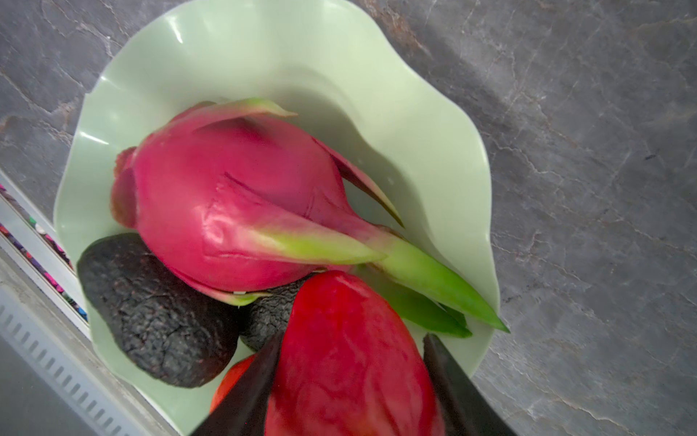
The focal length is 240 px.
> Going 0.035 m along the direction the fingers point: short of the bowl at column 264, row 49 still? Return a boolean.
true
> How far apart sideways are the gripper tips and the bowl at column 264, row 49, and in what direction in m? A rough figure will do.
0.04 m to the left
